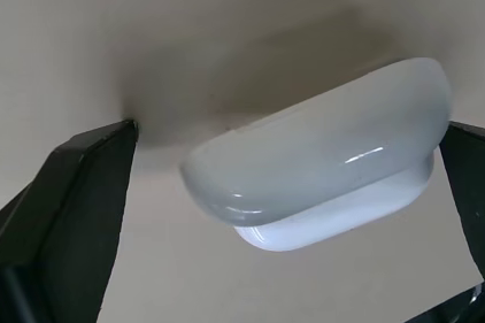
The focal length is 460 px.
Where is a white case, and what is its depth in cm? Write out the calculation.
Pixel: (318, 160)
Edge pixels: (211, 213), (449, 114)
Apparent size = √((449 − 211)² + (213 − 114)²) = 258 px
Actual size ≈ 4.8 cm
Distance from the camera = focal length × actual size / apparent size = 460 × 4.8 / 258 = 8.6 cm
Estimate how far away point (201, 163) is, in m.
0.08
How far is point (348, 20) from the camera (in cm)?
9.3
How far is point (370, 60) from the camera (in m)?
0.10
